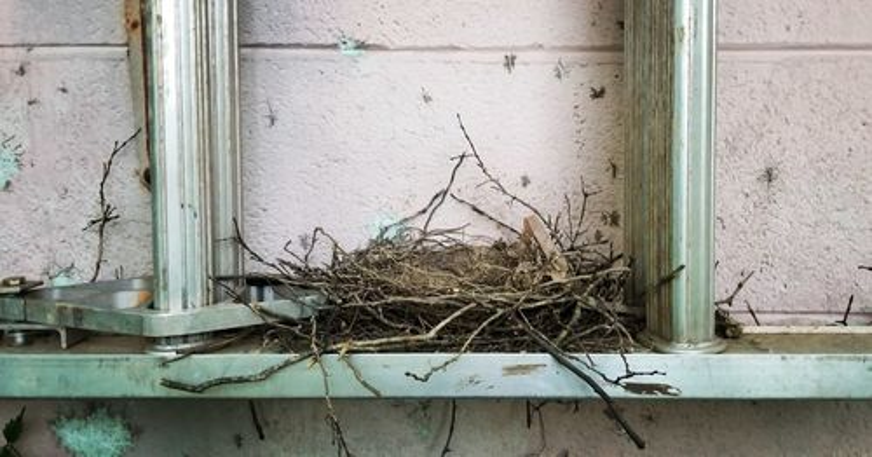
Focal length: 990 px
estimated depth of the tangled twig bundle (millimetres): 583
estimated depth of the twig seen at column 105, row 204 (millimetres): 664
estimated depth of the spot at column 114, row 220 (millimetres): 665
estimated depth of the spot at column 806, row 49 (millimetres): 647
